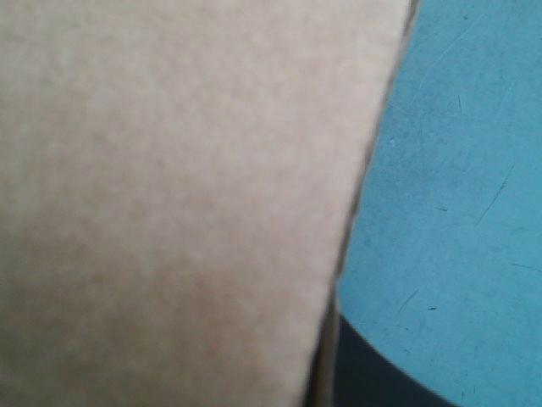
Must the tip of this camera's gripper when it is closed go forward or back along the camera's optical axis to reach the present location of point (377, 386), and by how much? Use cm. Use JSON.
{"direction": "back", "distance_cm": 5.7}

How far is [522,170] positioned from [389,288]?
104 millimetres

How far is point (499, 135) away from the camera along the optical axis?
248 millimetres

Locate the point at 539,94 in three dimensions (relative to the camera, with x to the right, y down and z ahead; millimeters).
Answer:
(160, -53, 251)

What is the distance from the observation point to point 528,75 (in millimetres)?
253

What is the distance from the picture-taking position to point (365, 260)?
23.5 centimetres

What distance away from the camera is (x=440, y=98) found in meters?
0.251

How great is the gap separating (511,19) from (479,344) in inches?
7.62

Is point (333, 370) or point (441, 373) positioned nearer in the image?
point (333, 370)

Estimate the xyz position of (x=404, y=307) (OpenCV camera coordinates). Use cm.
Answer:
(7.4, 6.8, 23.1)

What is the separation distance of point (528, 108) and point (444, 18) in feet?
0.242

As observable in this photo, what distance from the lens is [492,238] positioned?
23.8cm

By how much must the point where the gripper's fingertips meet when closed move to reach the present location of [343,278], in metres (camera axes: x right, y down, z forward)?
(0.040, 0.021, 0.111)

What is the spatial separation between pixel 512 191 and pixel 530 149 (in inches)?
1.08

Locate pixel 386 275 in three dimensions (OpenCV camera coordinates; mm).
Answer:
(65, 51, 234)

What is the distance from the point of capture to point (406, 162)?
0.802 feet

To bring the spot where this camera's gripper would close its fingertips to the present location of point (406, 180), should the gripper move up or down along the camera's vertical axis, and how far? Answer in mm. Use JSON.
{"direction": "up", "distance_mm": 34}

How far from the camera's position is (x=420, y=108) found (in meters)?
0.250

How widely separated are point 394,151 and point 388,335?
0.103 m

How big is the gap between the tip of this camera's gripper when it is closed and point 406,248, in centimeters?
13.6

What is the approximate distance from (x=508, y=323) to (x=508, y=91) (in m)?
0.134

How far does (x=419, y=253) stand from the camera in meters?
0.236

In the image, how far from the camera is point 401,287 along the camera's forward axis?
23.3 cm

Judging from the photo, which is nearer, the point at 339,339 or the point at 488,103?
the point at 339,339

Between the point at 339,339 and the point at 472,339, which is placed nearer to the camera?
the point at 339,339
